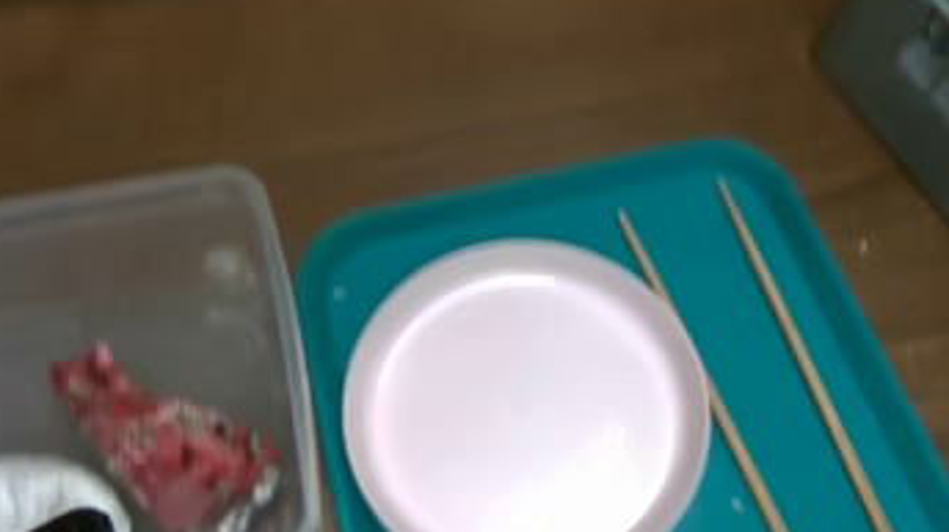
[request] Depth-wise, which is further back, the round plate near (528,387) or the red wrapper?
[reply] Seen from the camera, of the round plate near (528,387) and the red wrapper the further one is the round plate.
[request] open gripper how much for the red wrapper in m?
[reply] In reality, the red wrapper is 0.046 m wide.
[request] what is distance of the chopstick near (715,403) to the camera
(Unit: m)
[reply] Measured from the camera, the chopstick near (715,403) is 0.486 m away.
